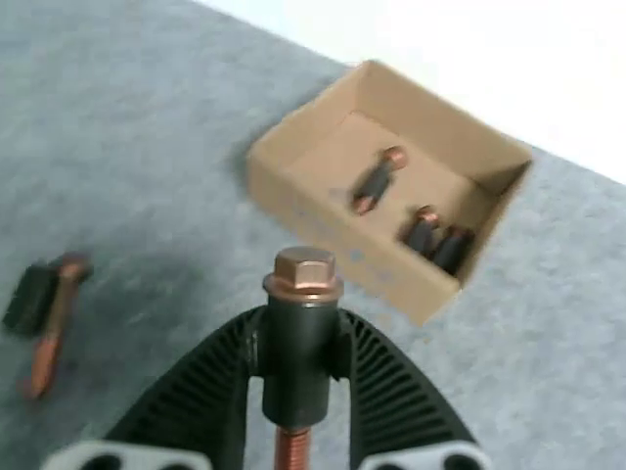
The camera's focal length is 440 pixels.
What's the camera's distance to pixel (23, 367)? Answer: 22.3 centimetres
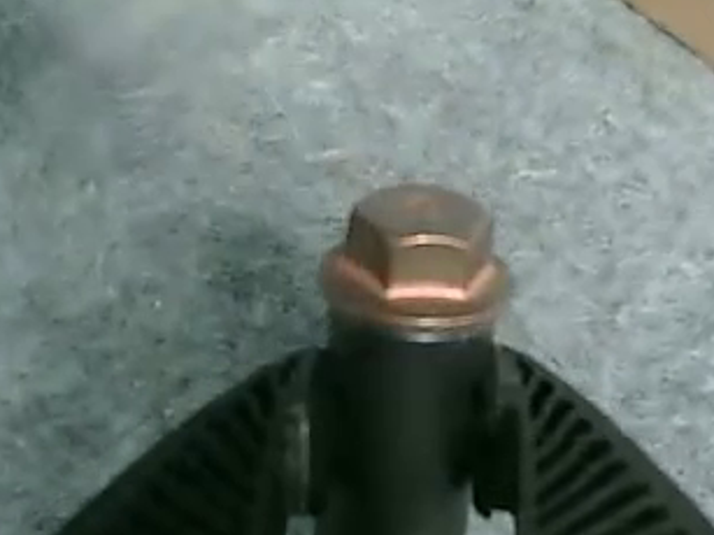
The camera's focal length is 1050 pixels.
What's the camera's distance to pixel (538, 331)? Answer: 21.8 centimetres
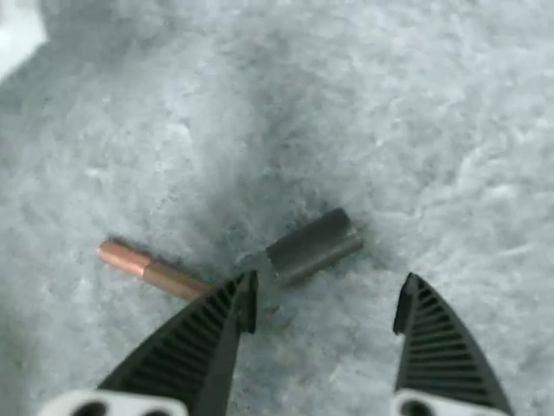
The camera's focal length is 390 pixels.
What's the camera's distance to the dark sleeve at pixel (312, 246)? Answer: 14.6 centimetres
